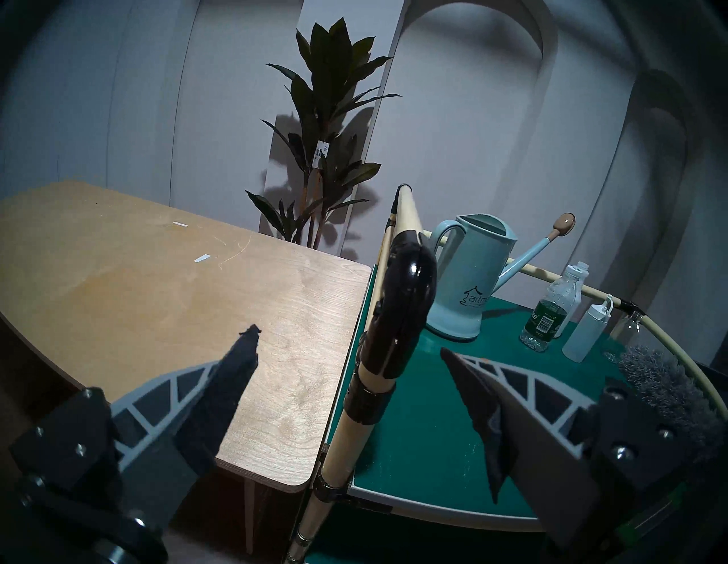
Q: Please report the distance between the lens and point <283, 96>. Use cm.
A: 143.9 centimetres
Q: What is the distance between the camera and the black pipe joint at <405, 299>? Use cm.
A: 15.9 centimetres
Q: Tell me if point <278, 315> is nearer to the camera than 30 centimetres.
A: no
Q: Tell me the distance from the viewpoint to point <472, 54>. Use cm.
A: 129.3 centimetres
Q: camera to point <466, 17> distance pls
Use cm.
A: 121.7 centimetres
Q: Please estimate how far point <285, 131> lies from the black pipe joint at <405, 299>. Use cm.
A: 154.7 centimetres
